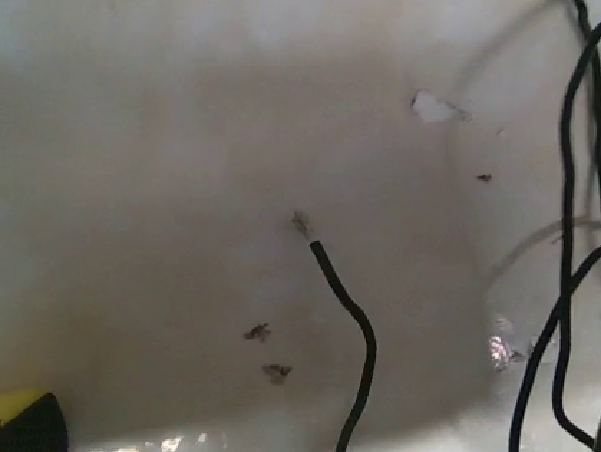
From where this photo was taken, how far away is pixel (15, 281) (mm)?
~92mm

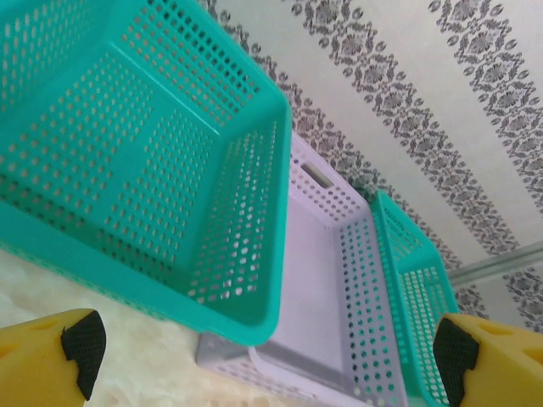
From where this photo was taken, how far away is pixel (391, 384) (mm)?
~402mm

